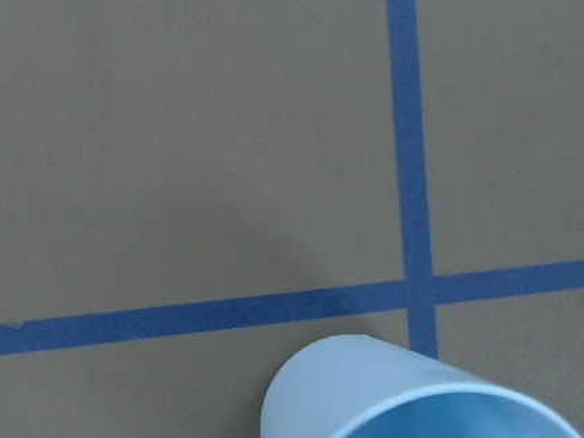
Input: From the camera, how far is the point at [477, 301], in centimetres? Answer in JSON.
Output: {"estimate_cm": 22.4}
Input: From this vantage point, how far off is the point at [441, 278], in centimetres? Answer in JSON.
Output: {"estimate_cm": 22.1}
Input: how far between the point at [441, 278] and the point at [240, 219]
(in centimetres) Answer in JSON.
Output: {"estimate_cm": 7.3}
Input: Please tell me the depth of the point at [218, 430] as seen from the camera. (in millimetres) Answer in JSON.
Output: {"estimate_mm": 212}
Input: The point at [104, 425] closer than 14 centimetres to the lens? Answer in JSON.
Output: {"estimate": false}
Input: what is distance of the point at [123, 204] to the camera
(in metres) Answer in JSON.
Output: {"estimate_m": 0.200}
